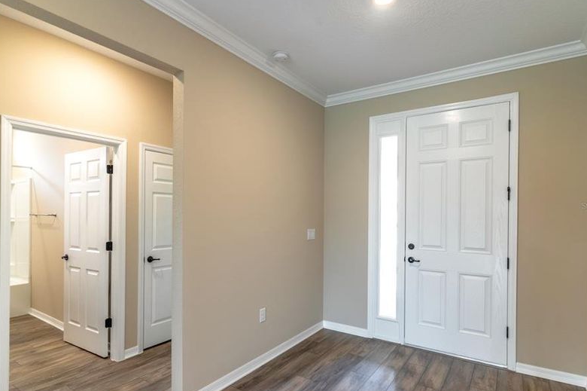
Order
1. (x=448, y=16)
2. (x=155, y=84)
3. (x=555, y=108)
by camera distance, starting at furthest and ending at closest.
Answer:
(x=155, y=84) > (x=555, y=108) > (x=448, y=16)

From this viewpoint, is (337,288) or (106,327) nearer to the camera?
(106,327)

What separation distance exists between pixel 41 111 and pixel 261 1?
1988 mm

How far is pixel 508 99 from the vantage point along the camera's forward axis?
9.79 ft

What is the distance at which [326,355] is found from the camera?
10.2ft

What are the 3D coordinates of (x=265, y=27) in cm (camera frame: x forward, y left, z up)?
(243, 22, 129)

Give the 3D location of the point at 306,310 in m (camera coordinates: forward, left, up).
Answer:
(3.59, -0.15, -1.33)

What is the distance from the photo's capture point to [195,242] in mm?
2274

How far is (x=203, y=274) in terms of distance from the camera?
2.34 metres

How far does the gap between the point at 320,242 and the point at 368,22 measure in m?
2.40

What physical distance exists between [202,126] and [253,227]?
3.30 feet

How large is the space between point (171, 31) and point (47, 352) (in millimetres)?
3338

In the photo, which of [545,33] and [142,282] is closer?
[545,33]

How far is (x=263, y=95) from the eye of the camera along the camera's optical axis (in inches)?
119

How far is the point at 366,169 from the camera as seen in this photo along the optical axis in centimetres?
367

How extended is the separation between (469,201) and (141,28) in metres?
3.12

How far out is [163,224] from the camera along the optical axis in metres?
3.42

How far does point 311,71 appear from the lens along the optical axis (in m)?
3.23

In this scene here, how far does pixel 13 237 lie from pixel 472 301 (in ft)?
19.8

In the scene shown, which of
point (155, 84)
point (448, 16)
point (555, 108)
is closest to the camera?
point (448, 16)

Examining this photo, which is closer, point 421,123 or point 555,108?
point 555,108

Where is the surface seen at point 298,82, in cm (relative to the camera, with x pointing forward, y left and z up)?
(342, -4, 122)

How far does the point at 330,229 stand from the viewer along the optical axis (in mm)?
3908
